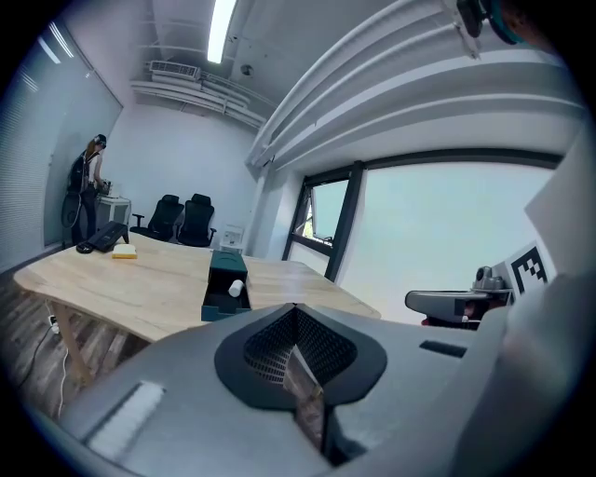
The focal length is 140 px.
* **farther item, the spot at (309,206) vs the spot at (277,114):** The spot at (309,206).
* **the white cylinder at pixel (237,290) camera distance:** 44.1 cm.
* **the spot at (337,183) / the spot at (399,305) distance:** 140.8 cm.
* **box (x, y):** (226,272)
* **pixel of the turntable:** Can't see any turntable.
